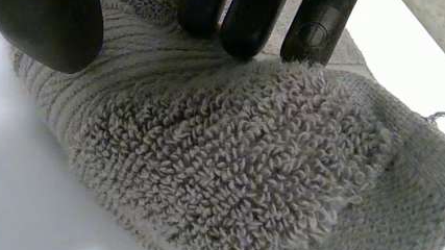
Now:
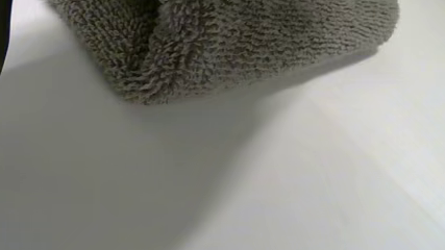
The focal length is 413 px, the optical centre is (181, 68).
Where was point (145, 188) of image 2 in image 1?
[51, 207]
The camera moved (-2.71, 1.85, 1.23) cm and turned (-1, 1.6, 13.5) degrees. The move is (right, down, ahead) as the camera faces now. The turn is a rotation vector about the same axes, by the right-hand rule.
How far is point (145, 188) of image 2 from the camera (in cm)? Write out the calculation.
Match in image 1: (51, 207)
Lens distortion: small
Without the rotation = (51, 207) rotated by (1, -1.6, -13.5) degrees = (75, 228)
Shift in x = 75 - 145 = -70 px
Pixels from centre = 75 - 181 = -106 px
Depth = (focal length * move right - pixels from centre * move ahead) / shift = (413 * (-2.71) - (-106) * 1.23) / (-70) = (-1119.23 - (-130.38)) / (-70) = -988.85 / (-70) = 14.1 cm
